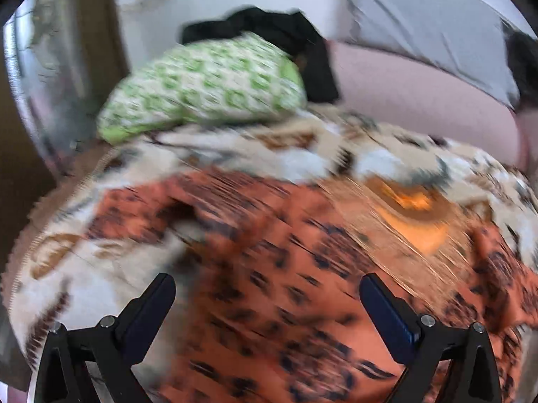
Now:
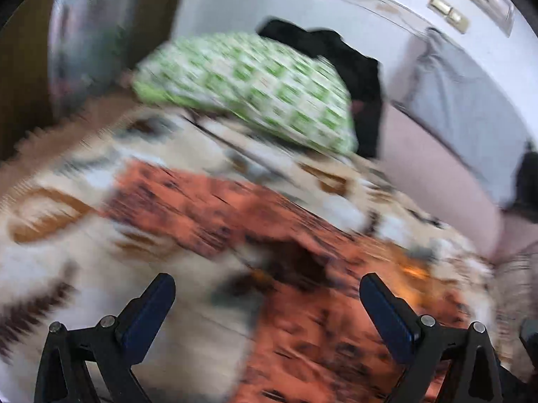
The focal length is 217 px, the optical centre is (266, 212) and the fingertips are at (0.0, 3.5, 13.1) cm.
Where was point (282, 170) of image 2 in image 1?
[229, 148]
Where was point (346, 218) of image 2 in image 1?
[305, 167]
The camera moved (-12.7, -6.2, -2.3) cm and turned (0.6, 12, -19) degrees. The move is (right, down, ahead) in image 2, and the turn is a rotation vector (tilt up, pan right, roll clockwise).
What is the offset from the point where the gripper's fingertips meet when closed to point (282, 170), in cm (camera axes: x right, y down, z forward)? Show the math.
Same point in image 1: (229, 148)
Lens distortion: small
Without the rotation = (229, 148) rotated by (-0.6, -12, 19) degrees = (205, 131)
Parallax in x = 205 - 282 = -77 px
Pixels from centre = 205 - 266 = -61 px
Depth = (focal length × move right - pixels from centre × move ahead) / parallax = (217 × (-12.7) - (-61) × (-2.3)) / (-77) = (-2755.9 - 140.3) / (-77) = -2896.2 / (-77) = 37.6 cm
Right of the camera ≈ 2.9 cm
Down from the camera ≈ -7.5 cm
From the fingertips = (right, down, depth) - fingertips = (2.9, -7.5, 37.6) - (0.0, 3.5, 13.1) = (2.9, -11.0, 24.5) cm
If I closed now, would that point be between the fingertips? no
